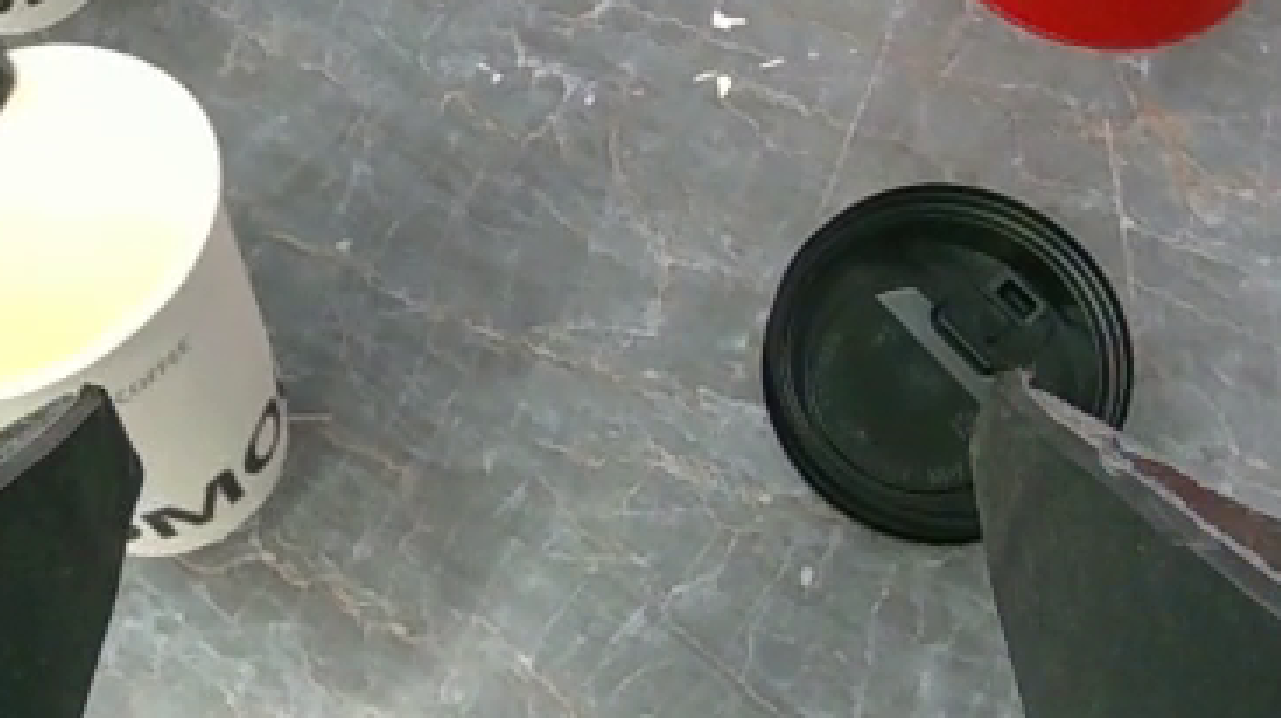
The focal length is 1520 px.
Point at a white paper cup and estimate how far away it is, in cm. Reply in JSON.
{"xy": [19, 267], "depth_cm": 34.1}
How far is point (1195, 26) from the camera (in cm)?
46.6
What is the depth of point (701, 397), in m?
0.427
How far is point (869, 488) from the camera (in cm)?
38.4
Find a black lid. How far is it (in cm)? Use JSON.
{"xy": [946, 292], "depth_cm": 40.5}
